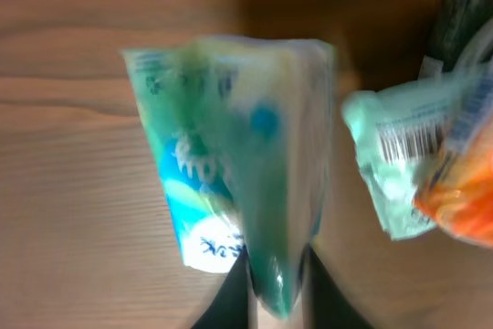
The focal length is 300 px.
Give the depth of the packet located at (490, 196) relative to the camera. Round it. Don't use digits.
Ten centimetres

How far across, left or right, is the packet located at (490, 196) from the jaws? Round it. Don't use digits.
Right by seven centimetres

Measure how far the packet located at (490, 196) sits above or below the gripper's centerline in the wrist view. Round it. Don't use digits.
Up by two centimetres

